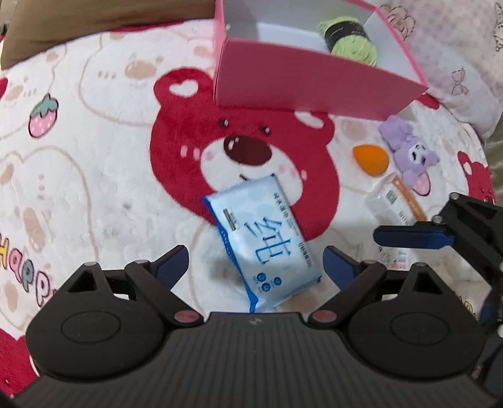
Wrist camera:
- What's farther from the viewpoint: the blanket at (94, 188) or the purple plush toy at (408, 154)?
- The purple plush toy
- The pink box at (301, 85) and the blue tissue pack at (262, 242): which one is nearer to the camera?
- The blue tissue pack
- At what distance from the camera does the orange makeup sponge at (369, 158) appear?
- 27.5 centimeters
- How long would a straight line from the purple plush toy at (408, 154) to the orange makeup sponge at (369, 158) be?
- 8.0 centimeters
